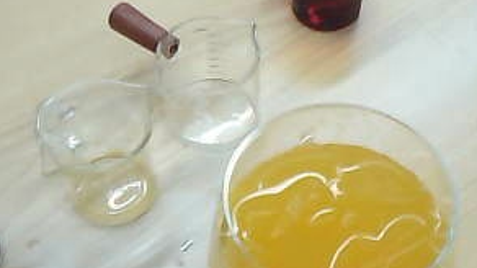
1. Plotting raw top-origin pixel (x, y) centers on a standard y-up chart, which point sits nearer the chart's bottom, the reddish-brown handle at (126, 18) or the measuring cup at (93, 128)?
the reddish-brown handle
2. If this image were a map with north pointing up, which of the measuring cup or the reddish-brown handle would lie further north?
the reddish-brown handle
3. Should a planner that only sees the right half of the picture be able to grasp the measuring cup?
no
